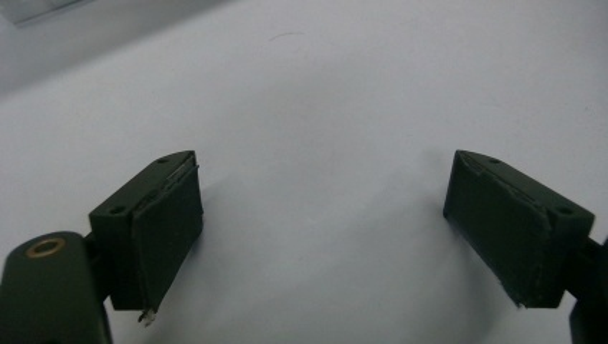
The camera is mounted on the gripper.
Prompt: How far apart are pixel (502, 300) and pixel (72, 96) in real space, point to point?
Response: 0.171 metres

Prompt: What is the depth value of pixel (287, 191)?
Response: 0.107 metres

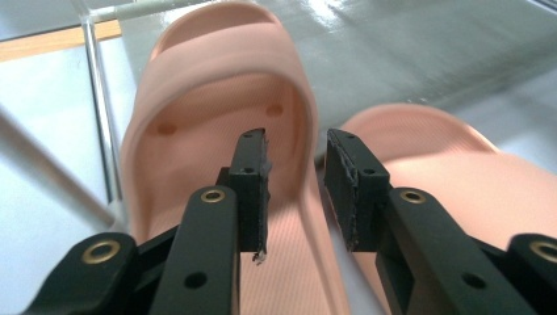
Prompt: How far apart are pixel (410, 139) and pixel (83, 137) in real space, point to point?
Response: 0.225 metres

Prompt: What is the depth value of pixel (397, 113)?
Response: 0.169 metres

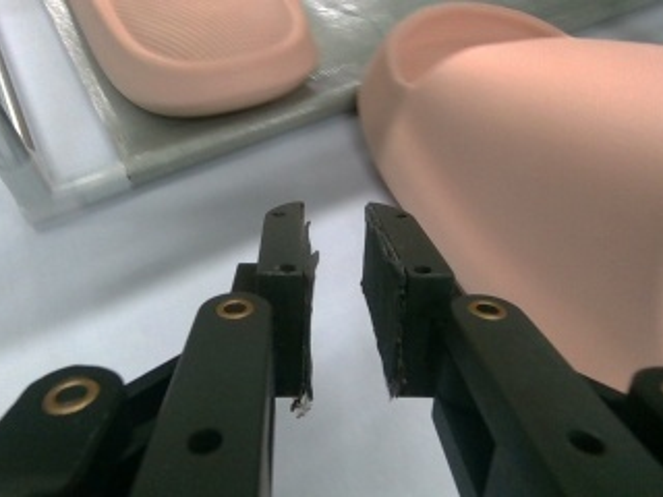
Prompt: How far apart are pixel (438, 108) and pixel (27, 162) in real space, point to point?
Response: 0.128 metres

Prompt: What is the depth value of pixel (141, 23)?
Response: 0.167 metres

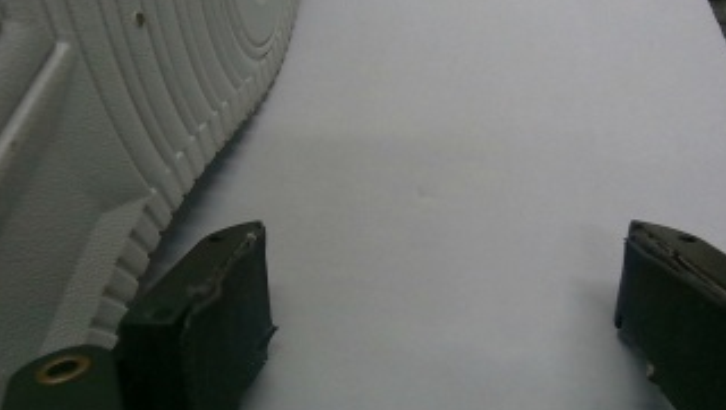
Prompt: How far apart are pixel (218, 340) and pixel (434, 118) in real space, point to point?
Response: 0.090 metres

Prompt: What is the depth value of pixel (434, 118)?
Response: 0.138 metres

